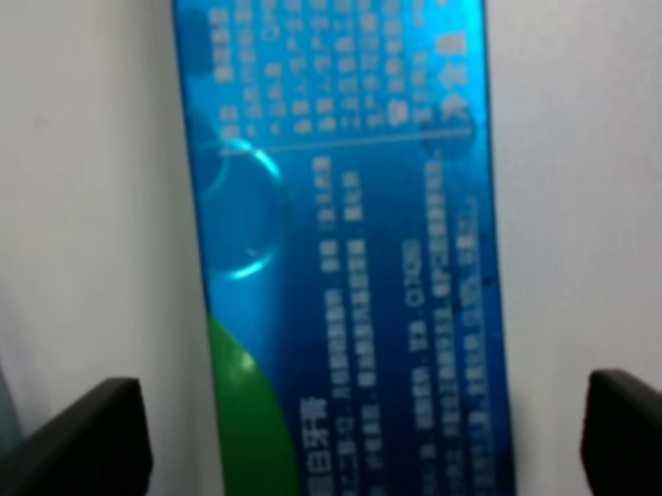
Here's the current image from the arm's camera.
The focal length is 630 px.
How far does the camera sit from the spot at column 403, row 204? I'd say 8.5 cm.
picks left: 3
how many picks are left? There are 3 picks left.
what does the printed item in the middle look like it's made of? It looks like glossy printed cardboard, possibly with a shiny foil finish.
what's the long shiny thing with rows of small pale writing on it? It looks like a toothpaste box.
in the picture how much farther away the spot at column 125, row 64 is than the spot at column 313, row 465 The gap is 4.9 cm.
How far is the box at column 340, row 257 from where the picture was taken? 8.5 cm, roughly.
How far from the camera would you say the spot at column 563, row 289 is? I'd say 14.3 cm.
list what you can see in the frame A blue and green toothpaste box on a pale surface, two dark gripper fingertips at the bottom corners, and part of a dark object at the left edge.
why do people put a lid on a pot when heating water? The lid traps heat and steam, so the water boils faster.
